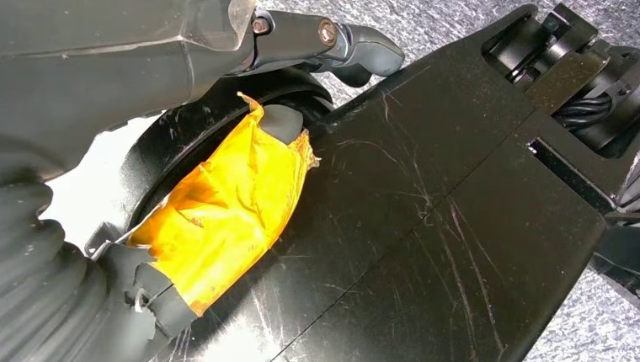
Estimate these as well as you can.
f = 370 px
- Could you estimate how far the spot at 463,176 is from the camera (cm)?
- Close to 11.0 cm.
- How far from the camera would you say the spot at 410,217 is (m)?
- Roughly 0.103 m.
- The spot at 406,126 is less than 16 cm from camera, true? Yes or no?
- yes
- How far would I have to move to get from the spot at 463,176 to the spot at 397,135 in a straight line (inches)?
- It's about 0.9 in.
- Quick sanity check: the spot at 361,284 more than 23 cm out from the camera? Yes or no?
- no
